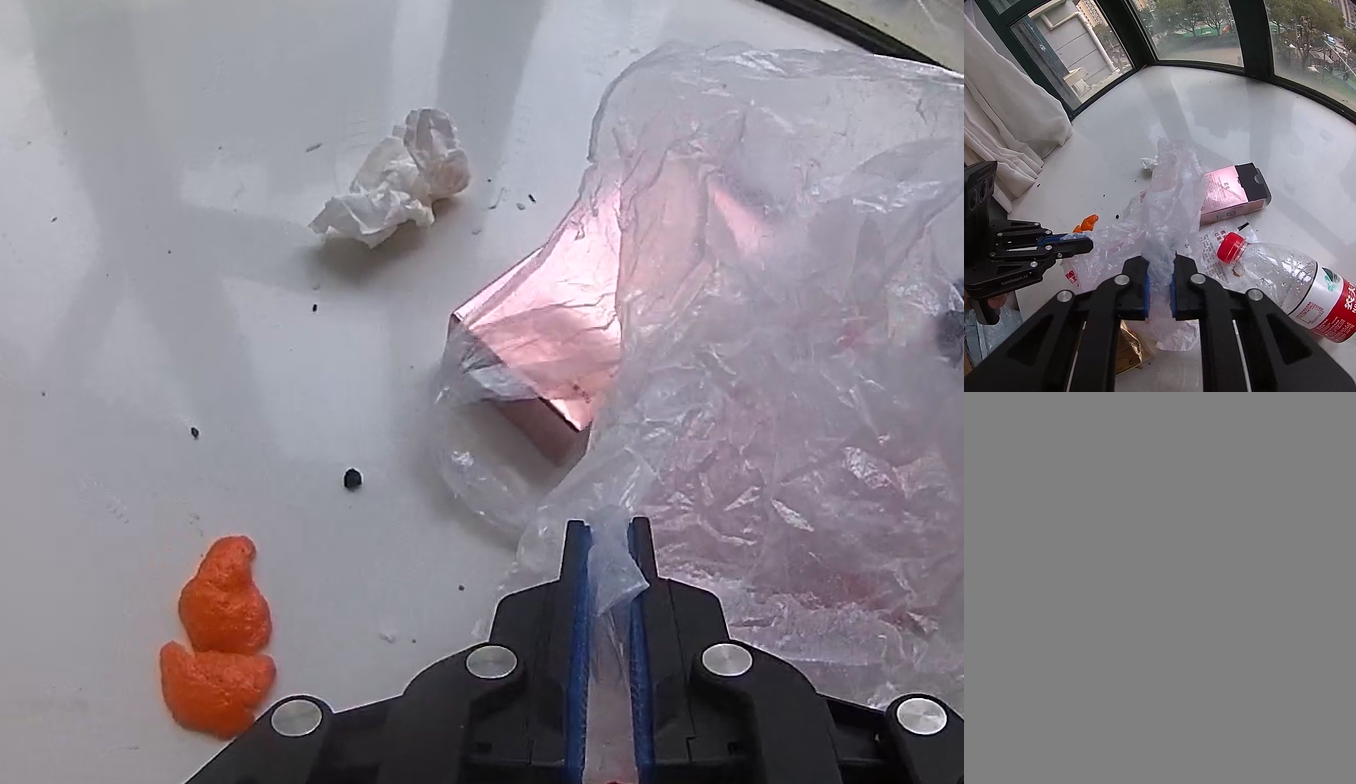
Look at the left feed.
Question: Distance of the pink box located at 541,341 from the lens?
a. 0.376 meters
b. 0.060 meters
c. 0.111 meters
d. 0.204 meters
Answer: d.

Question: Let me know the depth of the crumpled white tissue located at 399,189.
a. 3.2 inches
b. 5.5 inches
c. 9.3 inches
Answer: c.

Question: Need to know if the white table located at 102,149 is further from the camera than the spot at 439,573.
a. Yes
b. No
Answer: a.

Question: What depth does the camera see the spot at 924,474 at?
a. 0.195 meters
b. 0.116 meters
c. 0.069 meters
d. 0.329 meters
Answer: b.

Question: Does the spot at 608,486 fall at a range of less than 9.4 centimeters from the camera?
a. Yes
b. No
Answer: b.

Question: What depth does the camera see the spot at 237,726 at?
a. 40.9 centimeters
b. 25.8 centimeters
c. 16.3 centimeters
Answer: c.

